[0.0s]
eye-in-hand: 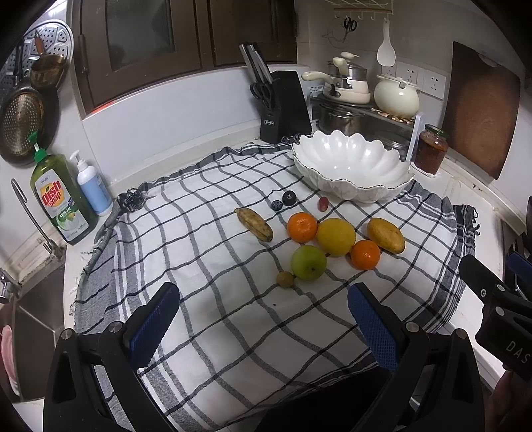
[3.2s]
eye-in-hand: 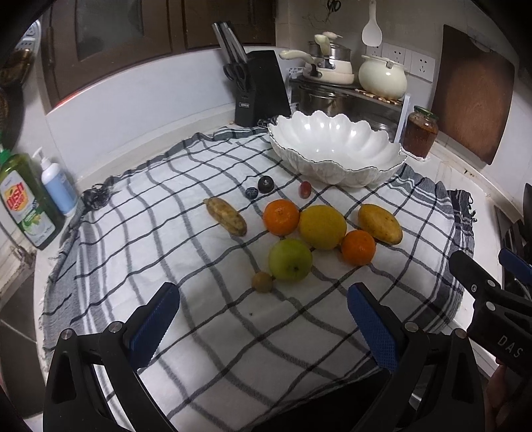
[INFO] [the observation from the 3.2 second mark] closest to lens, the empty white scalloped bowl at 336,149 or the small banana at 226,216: the small banana
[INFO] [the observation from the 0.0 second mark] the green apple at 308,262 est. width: 5.0 centimetres
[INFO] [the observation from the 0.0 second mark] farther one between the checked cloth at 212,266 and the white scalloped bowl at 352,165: the white scalloped bowl
